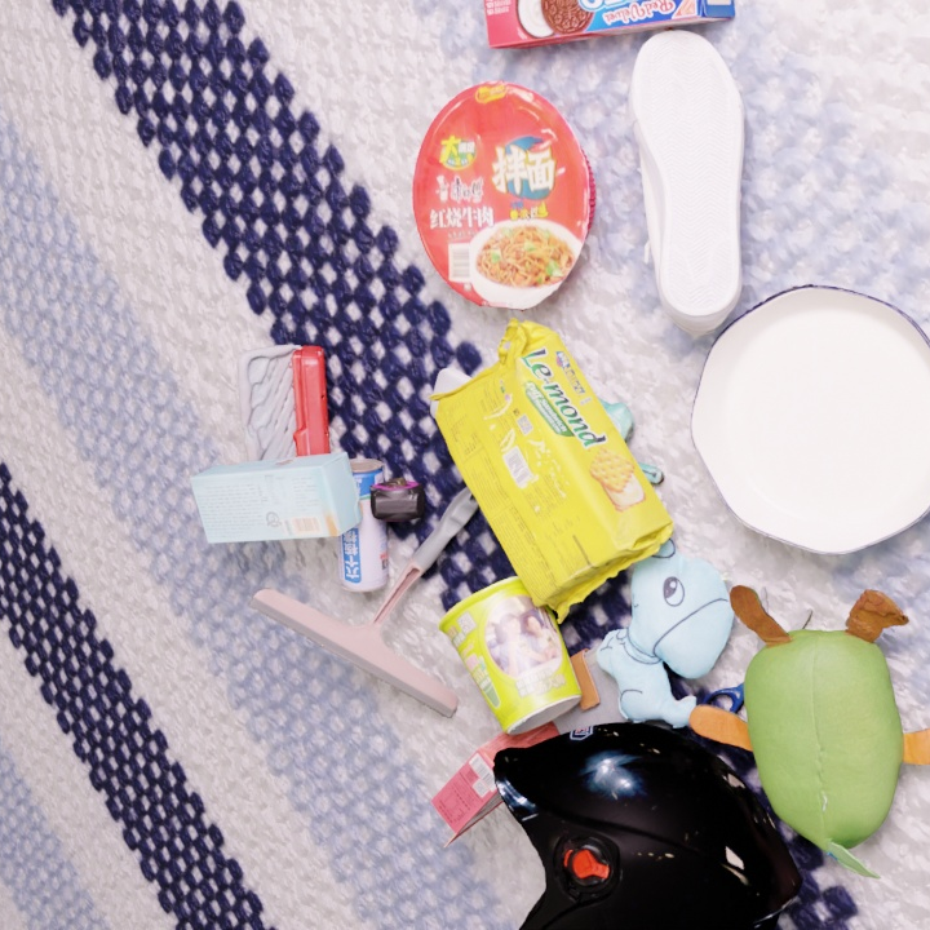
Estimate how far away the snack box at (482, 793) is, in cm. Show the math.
Endpoints: (447, 844), (559, 732)
Real size ≈ 15.7 cm
Size in pixels = √((559 − 447)² + (844 − 732)²) = 158 px
Focal length ≈ 1190 px
Distance from the camera = focal length × real size ÷ size in pixels = 1190 × 15.7 ÷ 158 = 118.2 cm
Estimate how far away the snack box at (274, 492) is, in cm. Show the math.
Endpoints: (197, 508), (358, 491)
Real size ≈ 16.6 cm
Size in pixels = √((358 − 197)² + (508 − 491)²) = 162 px
Distance from the camera = focal length × real size ÷ size in pixels = 1190 × 16.6 ÷ 162 = 121.9 cm
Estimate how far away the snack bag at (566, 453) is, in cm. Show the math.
Endpoints: (506, 327), (649, 558)
Real size ≈ 24.2 cm
Size in pixels = √((649 − 506)² + (558 − 327)²) = 272 px
Distance from the camera = focal length × real size ÷ size in pixels = 1190 × 24.2 ÷ 272 = 105.9 cm
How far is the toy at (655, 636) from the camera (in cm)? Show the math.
Endpoints: (701, 559), (625, 718)
Real size ≈ 15.6 cm
Size in pixels = √((701 − 625)² + (718 − 559)²) = 176 px
Distance from the camera = focal length × real size ÷ size in pixels = 1190 × 15.6 ÷ 176 = 105.5 cm
